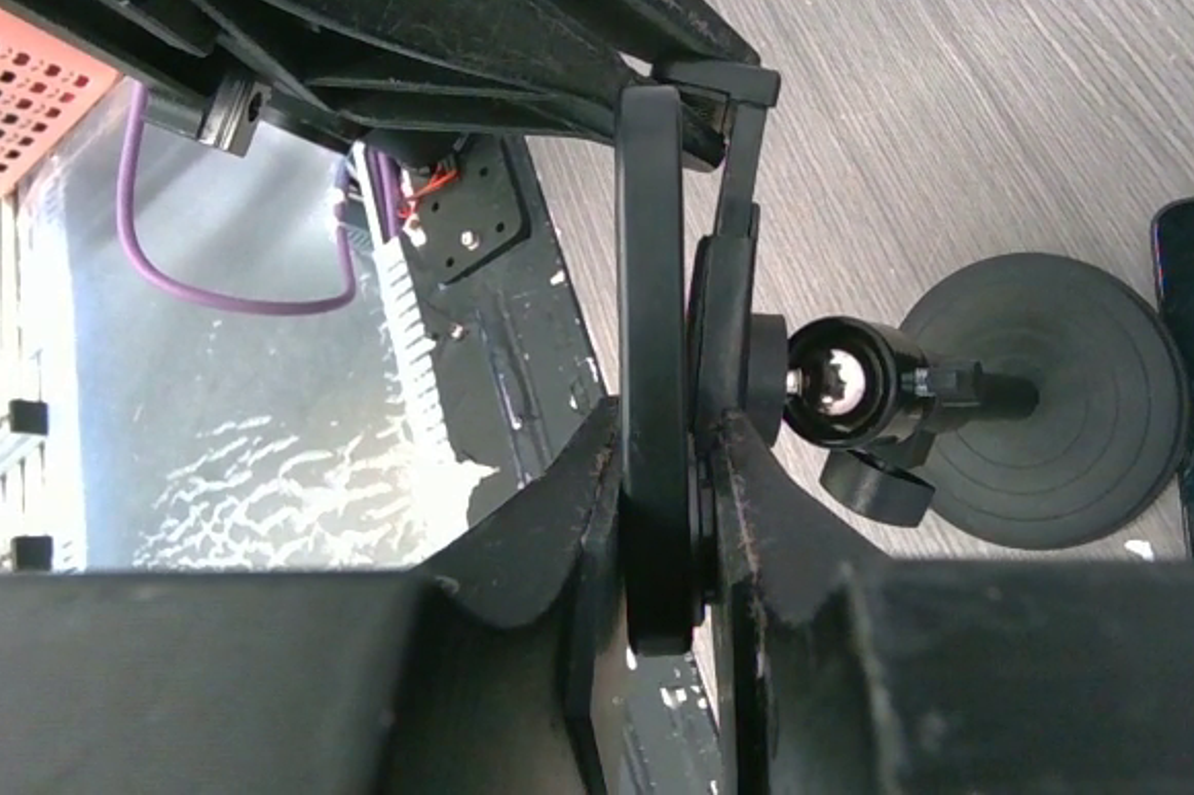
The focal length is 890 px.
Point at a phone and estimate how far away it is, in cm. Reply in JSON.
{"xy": [656, 261], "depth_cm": 10.2}
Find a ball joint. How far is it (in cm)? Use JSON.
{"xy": [845, 379], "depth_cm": 21.1}
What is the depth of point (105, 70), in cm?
76.7
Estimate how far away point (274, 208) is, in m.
0.63
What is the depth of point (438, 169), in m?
0.54
